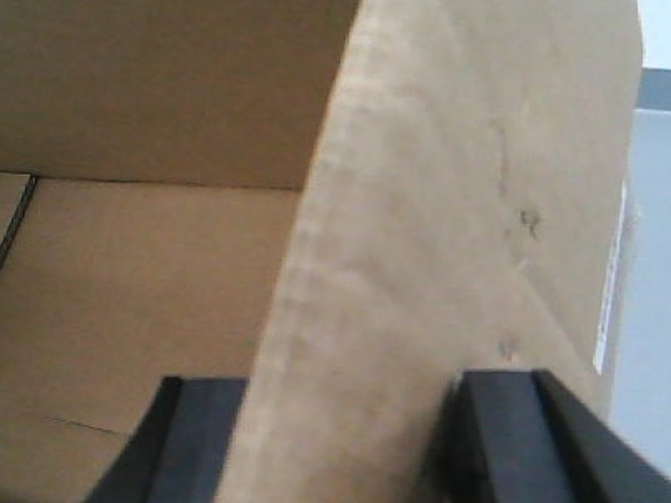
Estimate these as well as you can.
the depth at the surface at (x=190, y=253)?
It's 381 millimeters away.
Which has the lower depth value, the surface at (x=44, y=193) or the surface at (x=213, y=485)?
The closer one is the surface at (x=213, y=485).
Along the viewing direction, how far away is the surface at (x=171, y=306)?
Estimated at 371 millimeters.
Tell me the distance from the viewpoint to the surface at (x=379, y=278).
Somewhere near 94 millimeters.
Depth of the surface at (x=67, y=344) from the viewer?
That's 380 millimeters.
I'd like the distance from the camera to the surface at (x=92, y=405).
Roughly 363 millimeters from the viewpoint.
